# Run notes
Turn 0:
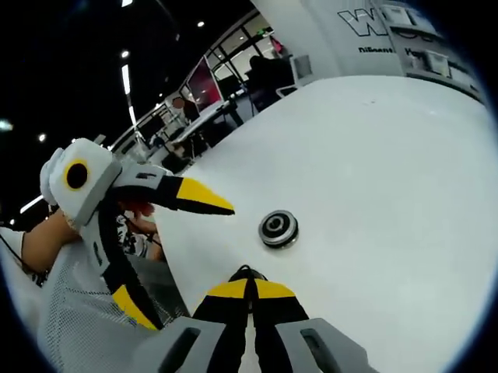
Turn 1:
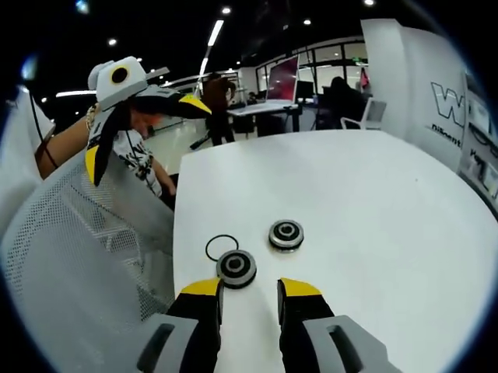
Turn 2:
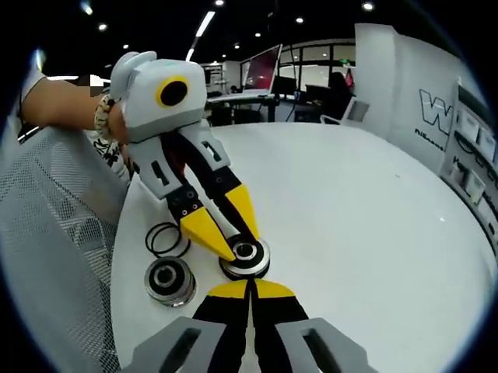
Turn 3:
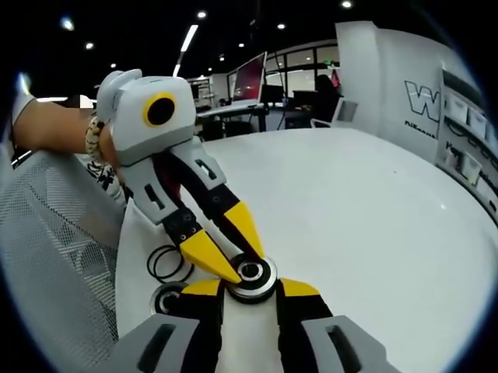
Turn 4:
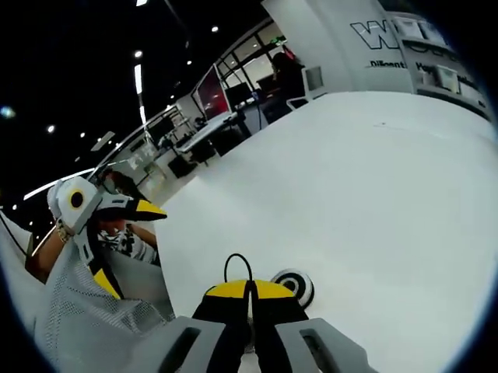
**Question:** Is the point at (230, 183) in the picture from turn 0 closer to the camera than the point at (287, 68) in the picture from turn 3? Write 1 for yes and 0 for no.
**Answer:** 1

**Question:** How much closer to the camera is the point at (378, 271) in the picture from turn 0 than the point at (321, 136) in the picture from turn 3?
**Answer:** 41.0 centimeters

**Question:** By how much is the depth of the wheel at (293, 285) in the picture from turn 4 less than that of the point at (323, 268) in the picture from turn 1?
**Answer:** 3.2 centimeters

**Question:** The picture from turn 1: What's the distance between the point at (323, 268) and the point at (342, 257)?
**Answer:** ~2.9 centimeters

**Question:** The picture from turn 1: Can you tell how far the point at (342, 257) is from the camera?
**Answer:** ~16.5 centimeters

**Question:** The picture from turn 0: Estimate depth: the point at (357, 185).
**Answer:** ~17.1 centimeters

